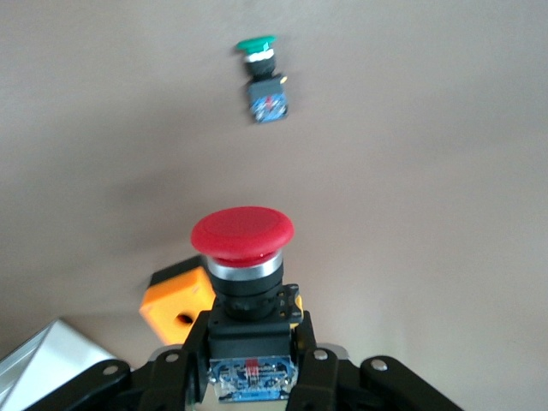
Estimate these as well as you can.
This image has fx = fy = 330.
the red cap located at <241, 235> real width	39 millimeters
